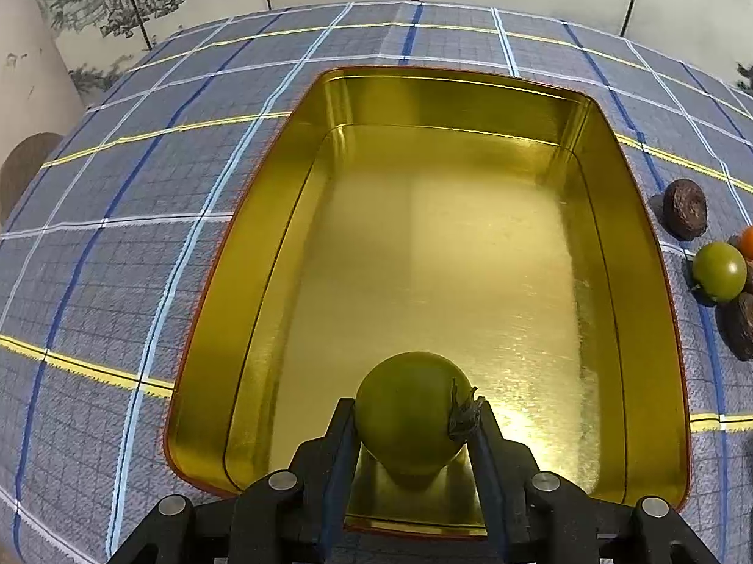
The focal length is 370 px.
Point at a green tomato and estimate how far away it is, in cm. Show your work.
Position in the image: (411, 399)
Opposite edges: (372, 453), (458, 368)
Apparent size = sqrt((458 - 372)^2 + (453 - 368)^2) = 121 px
Physical size ≈ 3.7 cm
Distance = focal length * physical size / apparent size = 370 * 3.7 / 121 = 11.3 cm
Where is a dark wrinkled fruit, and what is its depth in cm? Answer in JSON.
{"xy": [686, 211], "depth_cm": 18.3}
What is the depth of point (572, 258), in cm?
18.7
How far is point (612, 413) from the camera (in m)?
0.148
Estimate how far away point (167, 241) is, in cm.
19.6
